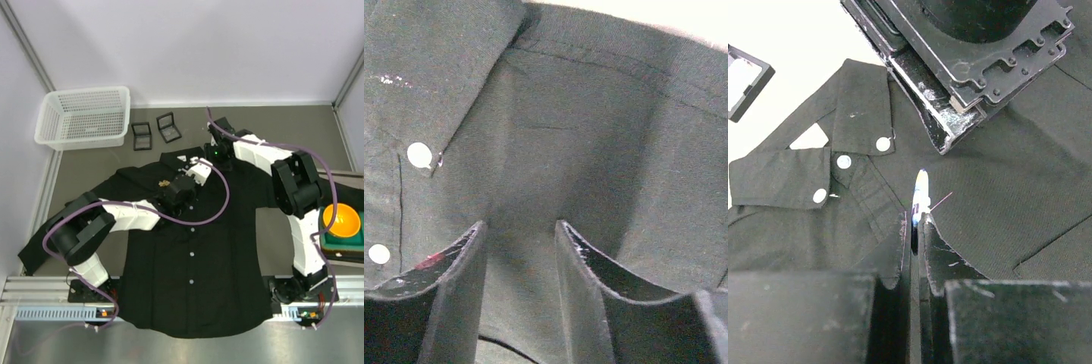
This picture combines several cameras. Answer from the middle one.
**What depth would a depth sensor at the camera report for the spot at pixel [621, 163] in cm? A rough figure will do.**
12 centimeters.

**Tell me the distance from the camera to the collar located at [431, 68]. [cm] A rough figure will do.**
11 centimeters.

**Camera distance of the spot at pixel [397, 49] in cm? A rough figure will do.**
11 centimeters.

